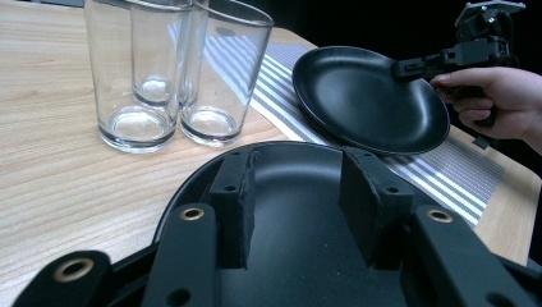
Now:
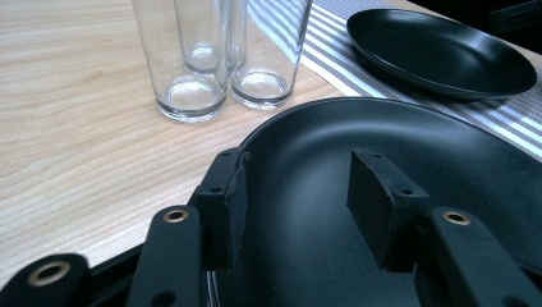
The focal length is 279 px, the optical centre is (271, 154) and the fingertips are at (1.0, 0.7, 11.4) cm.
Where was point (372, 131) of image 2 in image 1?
[312, 173]
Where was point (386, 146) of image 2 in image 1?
[324, 188]
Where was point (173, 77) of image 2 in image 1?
[120, 106]
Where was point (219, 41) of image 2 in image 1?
[173, 76]
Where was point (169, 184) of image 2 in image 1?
[104, 217]
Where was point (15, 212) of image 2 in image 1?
out of view
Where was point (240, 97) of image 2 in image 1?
[189, 133]
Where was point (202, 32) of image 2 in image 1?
[157, 66]
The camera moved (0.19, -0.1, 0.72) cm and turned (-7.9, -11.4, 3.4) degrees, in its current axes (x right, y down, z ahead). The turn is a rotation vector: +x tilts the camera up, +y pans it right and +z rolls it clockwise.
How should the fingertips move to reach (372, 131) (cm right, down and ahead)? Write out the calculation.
In image 1: (312, 173)
Lens distortion: small
With the camera's turn undone = (312, 173) rotated by (7.9, 11.4, -3.4) degrees = (371, 130)
Parallax in x = 371 - 372 = -1 px, too small to triangulate
Estimated depth ≈ 20.3 cm
Right of the camera = (x - centre x) · depth / focal length = (372 - 271) · 20.3 / 279 = 7.3 cm
Down from the camera = (y - centre y) · depth / focal length = (131 - 154) · 20.3 / 279 = -1.7 cm
From the fingertips = (right, down, depth) - fingertips = (7.3, -1.7, 20.3) - (1.0, 0.7, 11.4) = (6.3, -2.4, 8.9) cm
Between the fingers? no
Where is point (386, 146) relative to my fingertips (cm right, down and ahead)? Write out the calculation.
In image 1: (324, 188)
Lens distortion: small
With the camera's turn undone = (324, 188) rotated by (7.9, 11.4, -3.4) degrees = (385, 145)
Parallax in x = 385 - 386 = -1 px, too small to triangulate
Estimated depth ≈ 19.8 cm
Right of the camera = (x - centre x) · depth / focal length = (386 - 271) · 19.8 / 279 = 8.2 cm
Down from the camera = (y - centre y) · depth / focal length = (146 - 154) · 19.8 / 279 = -0.6 cm
From the fingertips = (right, down, depth) - fingertips = (8.2, -0.6, 19.8) - (1.0, 0.7, 11.4) = (7.2, -1.3, 8.4) cm
Between the fingers? no
